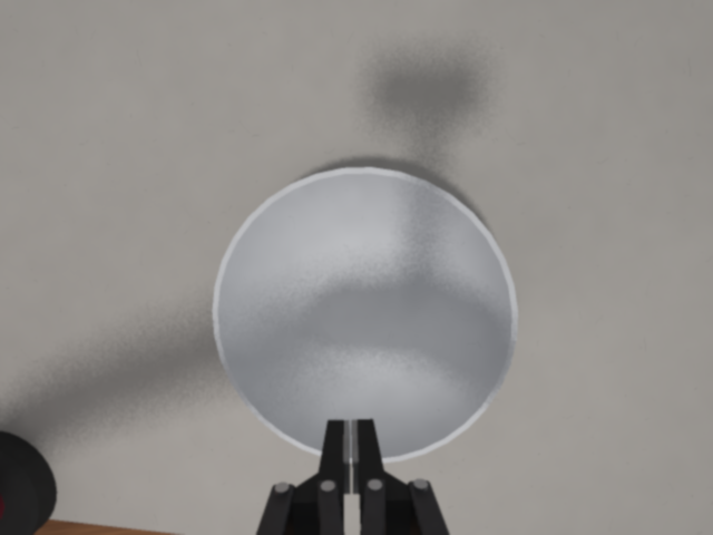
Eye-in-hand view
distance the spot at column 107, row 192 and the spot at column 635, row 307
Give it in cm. About 34.9 centimetres.
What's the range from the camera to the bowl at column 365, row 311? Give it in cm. About 27.3 centimetres.
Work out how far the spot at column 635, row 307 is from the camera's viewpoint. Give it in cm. About 26.1 centimetres.
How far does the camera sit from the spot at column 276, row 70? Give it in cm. About 25.8 centimetres.
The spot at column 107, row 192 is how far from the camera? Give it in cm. About 28.1 centimetres.
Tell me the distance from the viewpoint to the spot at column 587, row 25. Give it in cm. About 23.9 centimetres.
